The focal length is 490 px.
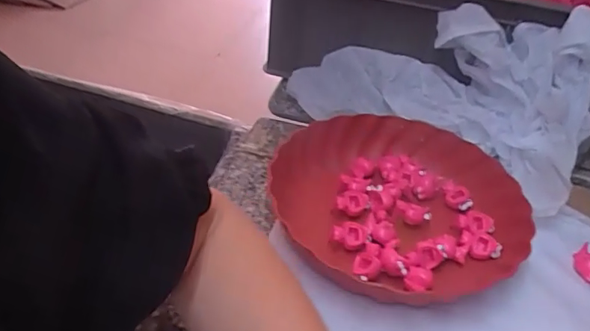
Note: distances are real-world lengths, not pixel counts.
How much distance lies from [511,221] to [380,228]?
0.130 metres

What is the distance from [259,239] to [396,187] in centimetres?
23.5

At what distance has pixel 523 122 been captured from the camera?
55.3cm

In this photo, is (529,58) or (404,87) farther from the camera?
(404,87)

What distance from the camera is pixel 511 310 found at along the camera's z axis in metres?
0.413

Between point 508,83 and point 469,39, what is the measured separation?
2.54 inches

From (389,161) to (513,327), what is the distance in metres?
0.215

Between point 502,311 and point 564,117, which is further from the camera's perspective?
point 564,117

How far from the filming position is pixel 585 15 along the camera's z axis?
509 mm

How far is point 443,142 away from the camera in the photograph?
562 mm

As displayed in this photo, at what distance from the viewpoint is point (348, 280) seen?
393 mm

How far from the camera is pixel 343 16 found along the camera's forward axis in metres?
0.678

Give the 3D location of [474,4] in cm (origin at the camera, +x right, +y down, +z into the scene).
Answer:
(20.6, -18.6, 57.0)

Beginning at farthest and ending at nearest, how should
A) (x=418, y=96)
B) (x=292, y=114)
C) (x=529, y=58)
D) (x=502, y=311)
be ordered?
(x=292, y=114) → (x=418, y=96) → (x=529, y=58) → (x=502, y=311)

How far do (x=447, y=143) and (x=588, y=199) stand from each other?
17.3 cm

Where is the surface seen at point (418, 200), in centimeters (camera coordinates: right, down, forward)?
(13.1, 3.7, 52.4)

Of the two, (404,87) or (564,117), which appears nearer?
(564,117)

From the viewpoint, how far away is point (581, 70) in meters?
0.522

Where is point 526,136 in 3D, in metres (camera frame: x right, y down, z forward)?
(0.255, -0.032, 0.544)

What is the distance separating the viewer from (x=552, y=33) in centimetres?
53.3

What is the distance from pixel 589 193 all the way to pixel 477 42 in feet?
0.712

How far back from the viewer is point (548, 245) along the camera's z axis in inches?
19.25

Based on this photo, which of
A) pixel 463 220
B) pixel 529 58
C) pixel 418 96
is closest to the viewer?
pixel 463 220
